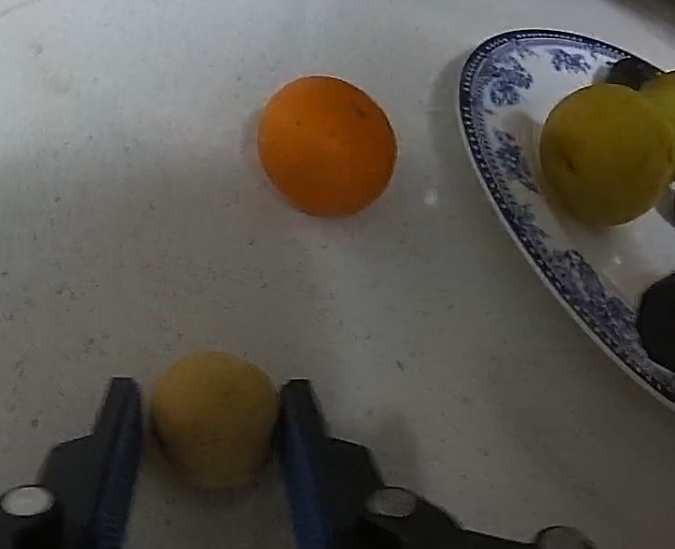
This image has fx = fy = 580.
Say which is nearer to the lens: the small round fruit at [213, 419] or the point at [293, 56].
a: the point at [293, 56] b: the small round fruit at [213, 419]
b
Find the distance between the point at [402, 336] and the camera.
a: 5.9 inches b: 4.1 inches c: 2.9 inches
a
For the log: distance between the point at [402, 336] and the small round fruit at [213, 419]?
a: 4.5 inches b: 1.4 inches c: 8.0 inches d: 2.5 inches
d
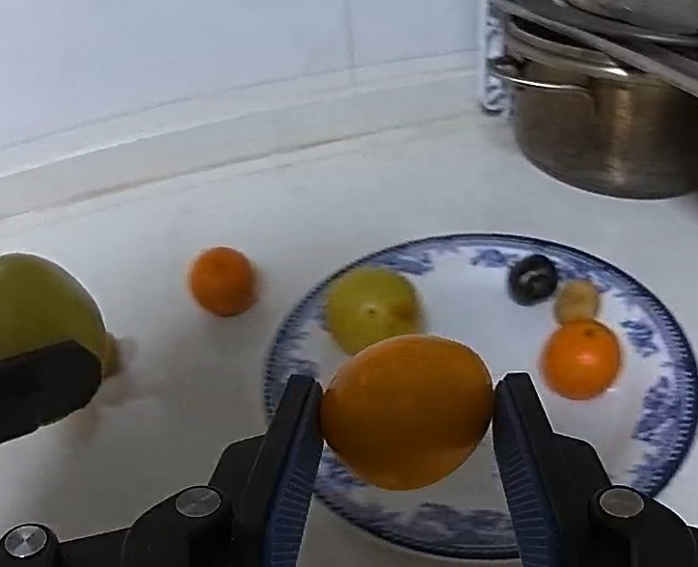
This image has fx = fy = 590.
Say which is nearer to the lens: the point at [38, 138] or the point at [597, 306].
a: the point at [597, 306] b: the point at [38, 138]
a
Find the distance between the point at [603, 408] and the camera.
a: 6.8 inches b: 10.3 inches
b
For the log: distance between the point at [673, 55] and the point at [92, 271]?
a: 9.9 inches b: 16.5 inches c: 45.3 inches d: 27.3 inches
b
